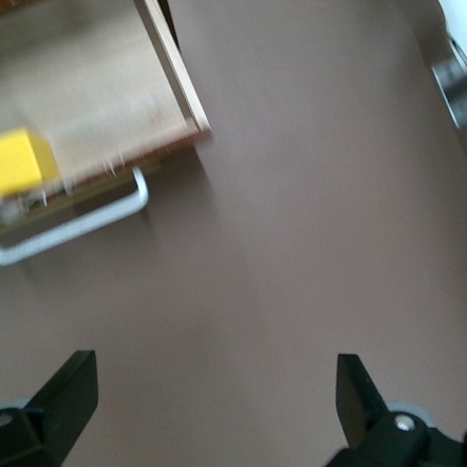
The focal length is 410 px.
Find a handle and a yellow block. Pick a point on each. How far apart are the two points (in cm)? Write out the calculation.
Handle: at (2, 256), depth ≈ 37.7 cm
Yellow block: at (16, 160), depth ≈ 35.4 cm
Gap in the image plane ≈ 9.0 cm
Depth gap = 37.7 − 35.4 = 2.3 cm
Distance = √(gap in the image plane² + depth gap²) = √(9.0² + 2.3²) = 9.3 cm
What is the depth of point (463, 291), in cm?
56.9
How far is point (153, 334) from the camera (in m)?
0.55
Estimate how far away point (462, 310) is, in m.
0.57
